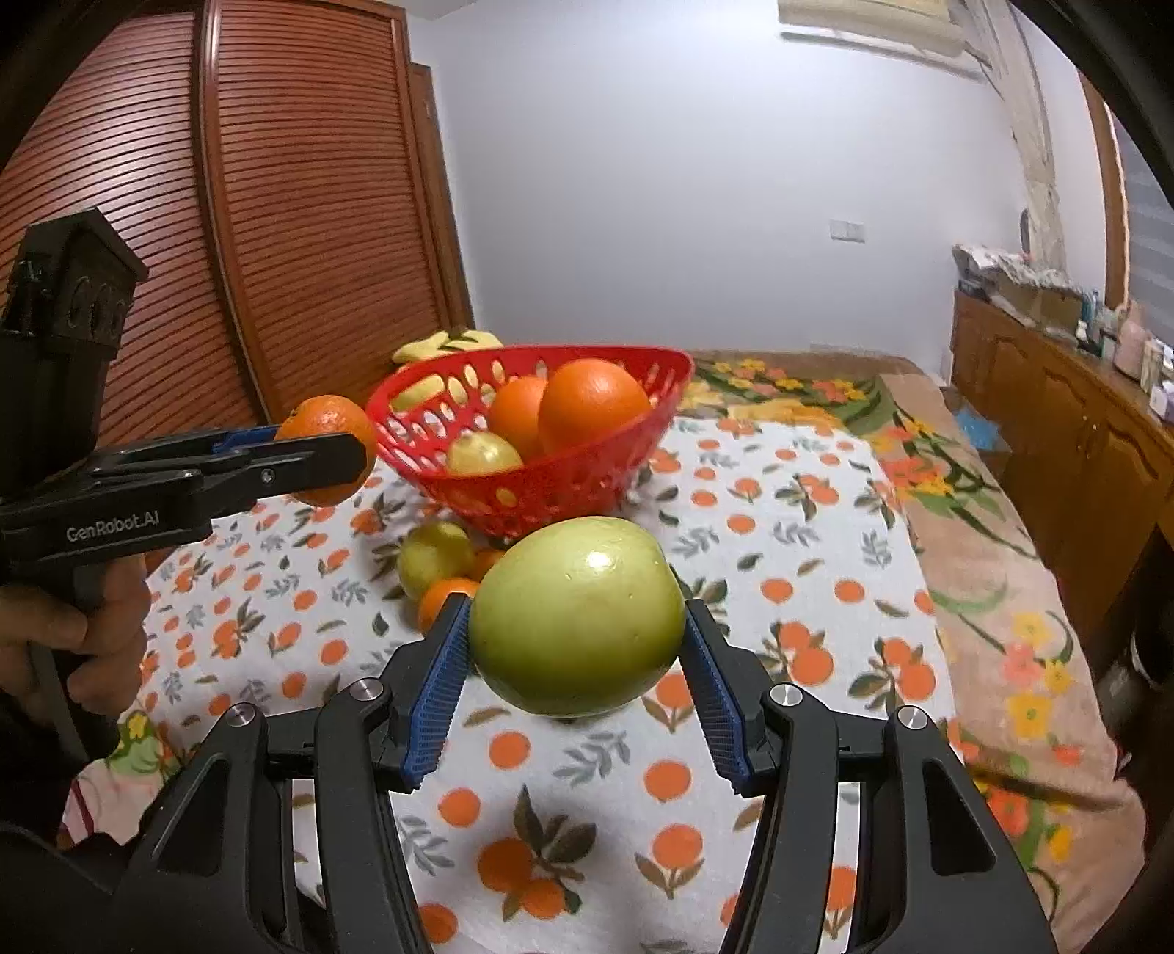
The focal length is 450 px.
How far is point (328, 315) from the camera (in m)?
0.933
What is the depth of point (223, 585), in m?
0.313
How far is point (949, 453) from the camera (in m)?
0.790
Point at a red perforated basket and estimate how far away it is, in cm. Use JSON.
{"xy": [580, 481], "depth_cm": 25.7}
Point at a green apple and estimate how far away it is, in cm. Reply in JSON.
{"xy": [577, 621], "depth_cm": 9.3}
